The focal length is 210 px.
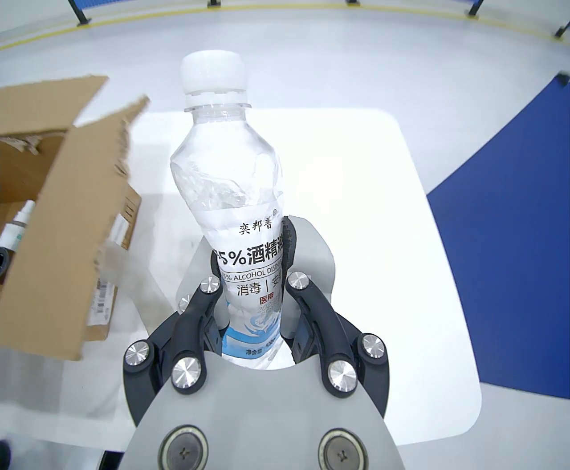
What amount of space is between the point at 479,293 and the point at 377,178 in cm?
51.6

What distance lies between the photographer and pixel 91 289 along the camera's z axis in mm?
156

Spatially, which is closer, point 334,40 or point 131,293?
point 131,293

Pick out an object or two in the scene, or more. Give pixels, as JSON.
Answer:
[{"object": "clear bottle", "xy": [222, 177]}]

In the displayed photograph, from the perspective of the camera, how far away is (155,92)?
58.54 inches

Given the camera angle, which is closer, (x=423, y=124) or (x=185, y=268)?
(x=185, y=268)

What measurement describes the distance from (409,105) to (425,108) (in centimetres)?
12.4

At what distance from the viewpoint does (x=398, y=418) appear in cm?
25.7

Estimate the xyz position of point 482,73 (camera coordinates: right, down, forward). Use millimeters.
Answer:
(1890, -1391, 1615)

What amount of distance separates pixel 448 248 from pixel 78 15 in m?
3.569

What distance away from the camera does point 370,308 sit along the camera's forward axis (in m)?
0.311

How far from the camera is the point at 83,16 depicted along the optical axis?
76.24 inches

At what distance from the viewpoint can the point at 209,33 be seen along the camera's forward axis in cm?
177.9

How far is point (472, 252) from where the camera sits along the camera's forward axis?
0.587 m

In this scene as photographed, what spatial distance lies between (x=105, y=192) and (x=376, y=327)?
0.360m

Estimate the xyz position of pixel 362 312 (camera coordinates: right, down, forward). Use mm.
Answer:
(139, 119, 309)

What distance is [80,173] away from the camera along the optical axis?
19.5 cm

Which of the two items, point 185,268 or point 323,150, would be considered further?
point 323,150
